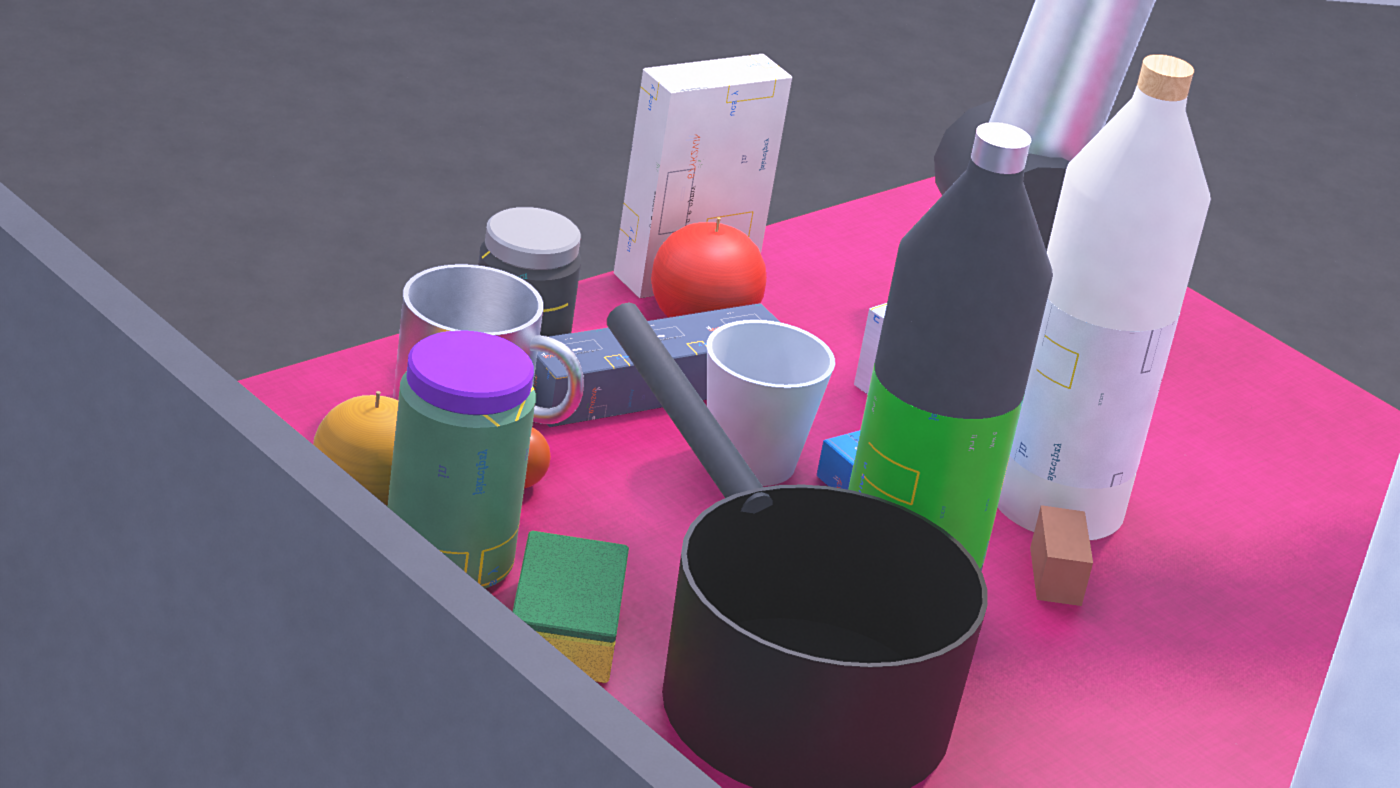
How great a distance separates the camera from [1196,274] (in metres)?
3.47

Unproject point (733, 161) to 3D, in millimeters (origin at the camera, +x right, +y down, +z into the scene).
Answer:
(23, -162, 1883)

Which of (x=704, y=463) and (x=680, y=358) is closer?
(x=704, y=463)

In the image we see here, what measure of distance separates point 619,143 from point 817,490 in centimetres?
204.8

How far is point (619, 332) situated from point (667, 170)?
25.5 centimetres

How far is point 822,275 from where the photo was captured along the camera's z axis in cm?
197.3

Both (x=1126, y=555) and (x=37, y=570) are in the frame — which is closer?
(x=37, y=570)

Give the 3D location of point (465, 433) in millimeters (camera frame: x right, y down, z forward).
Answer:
(-131, 22, 1508)

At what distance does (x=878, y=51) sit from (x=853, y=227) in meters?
1.93

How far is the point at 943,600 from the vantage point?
1538mm

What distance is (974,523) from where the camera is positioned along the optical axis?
1.57 meters

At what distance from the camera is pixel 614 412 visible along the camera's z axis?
1.76 m

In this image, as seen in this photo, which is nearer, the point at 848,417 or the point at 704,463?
the point at 704,463

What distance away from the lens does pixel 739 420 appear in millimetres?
1689

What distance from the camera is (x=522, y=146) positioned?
350.6cm

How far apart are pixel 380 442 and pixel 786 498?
244mm

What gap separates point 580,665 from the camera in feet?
4.97

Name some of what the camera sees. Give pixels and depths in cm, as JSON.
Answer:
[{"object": "cup", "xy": [766, 391], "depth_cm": 166.9}, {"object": "bottle", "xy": [958, 347], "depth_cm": 149.7}]
